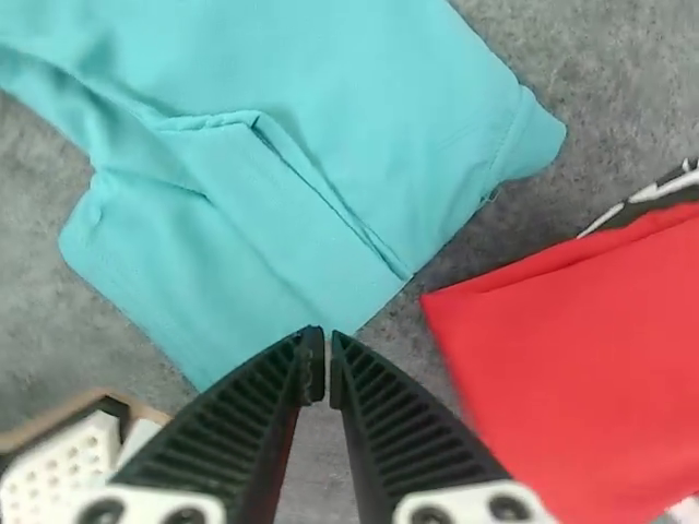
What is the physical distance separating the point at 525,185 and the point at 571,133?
0.036 meters

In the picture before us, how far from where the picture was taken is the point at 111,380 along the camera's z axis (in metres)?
0.248

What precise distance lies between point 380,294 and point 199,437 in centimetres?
17.2

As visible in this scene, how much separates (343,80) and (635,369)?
0.640 ft

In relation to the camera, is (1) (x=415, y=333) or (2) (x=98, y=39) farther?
(1) (x=415, y=333)

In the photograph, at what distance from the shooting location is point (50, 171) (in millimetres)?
225

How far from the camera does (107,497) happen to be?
7.3 centimetres

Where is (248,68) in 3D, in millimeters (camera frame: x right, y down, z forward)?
(-52, -90, 229)

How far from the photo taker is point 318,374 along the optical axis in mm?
128

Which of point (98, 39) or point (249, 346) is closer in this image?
point (98, 39)

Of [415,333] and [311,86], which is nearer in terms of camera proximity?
[311,86]

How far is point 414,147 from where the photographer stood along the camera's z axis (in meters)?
0.245

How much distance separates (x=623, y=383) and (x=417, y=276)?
11.0cm

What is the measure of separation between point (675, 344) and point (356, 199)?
0.166 m

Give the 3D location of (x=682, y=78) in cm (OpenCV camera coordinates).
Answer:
(17.6, -10.1, 26.9)

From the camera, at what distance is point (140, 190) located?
9.07 inches

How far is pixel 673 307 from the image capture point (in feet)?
0.746

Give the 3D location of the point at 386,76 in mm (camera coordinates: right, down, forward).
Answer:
(13, -90, 240)

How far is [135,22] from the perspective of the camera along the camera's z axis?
0.217 m

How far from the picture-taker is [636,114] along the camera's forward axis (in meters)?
0.268

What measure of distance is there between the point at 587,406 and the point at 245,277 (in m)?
0.177
